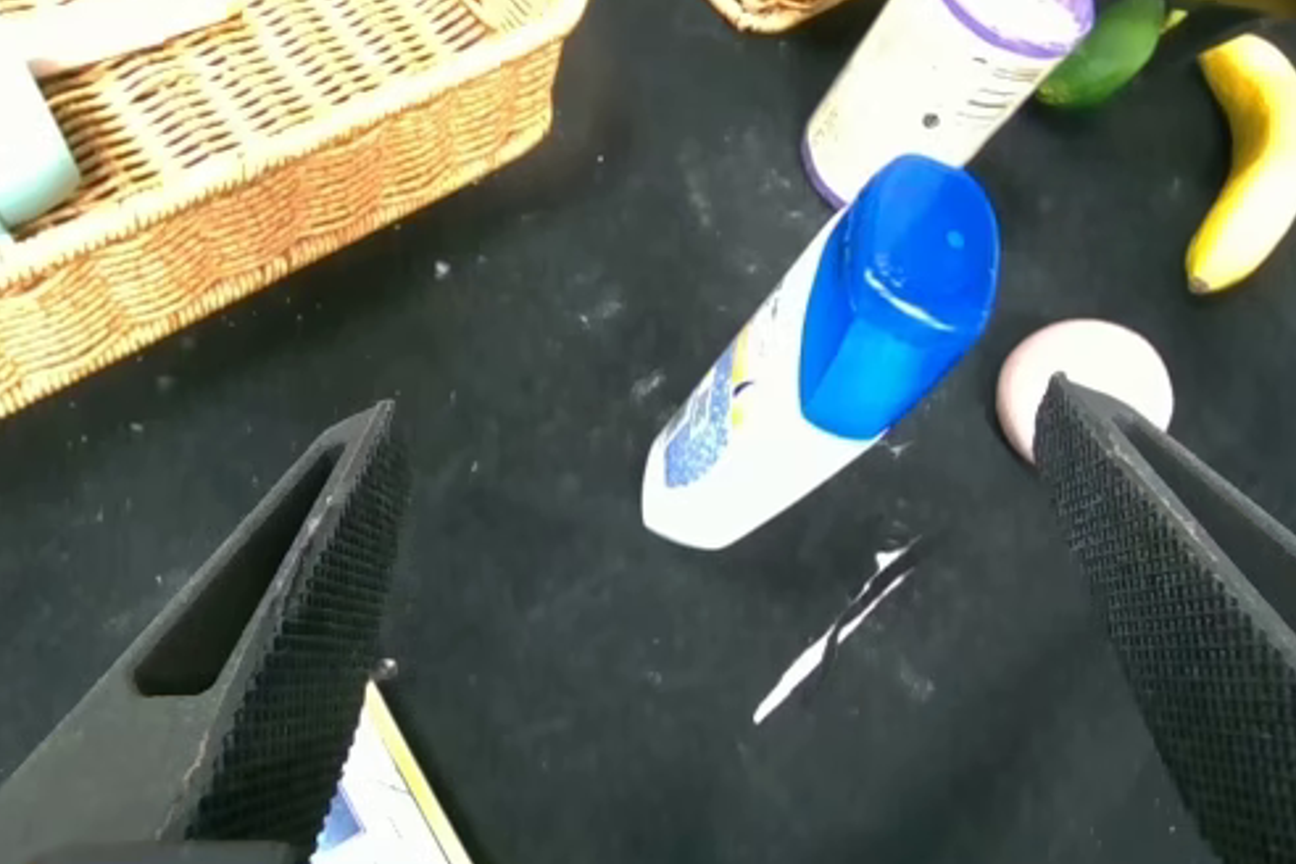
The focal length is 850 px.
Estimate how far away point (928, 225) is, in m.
0.173
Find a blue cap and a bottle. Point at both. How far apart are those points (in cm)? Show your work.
Blue cap: at (907, 275), depth: about 16.8 cm
Bottle: at (865, 327), depth: about 17.1 cm
Difference in the image plane: about 1.3 cm
Depth difference = 17.1 - 16.8 = 0.3 cm
Total distance = sqrt(difference in the image plane^2 + depth difference^2) = sqrt(1.3^2 + 0.3^2) = 1.3 cm
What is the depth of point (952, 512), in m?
0.347
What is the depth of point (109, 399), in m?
0.273
